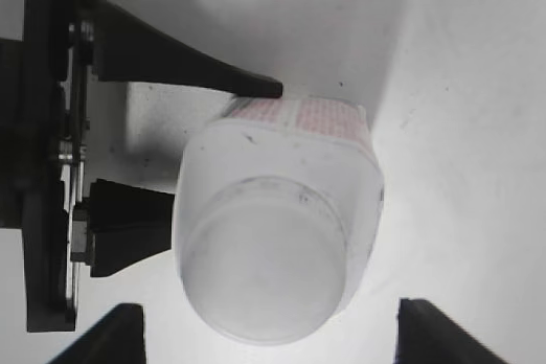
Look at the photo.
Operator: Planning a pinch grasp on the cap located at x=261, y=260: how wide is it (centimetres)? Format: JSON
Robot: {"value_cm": 3.7}
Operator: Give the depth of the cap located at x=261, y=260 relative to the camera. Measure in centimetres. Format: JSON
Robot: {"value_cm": 11.6}
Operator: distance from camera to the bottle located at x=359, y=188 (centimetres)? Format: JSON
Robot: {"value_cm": 13.4}
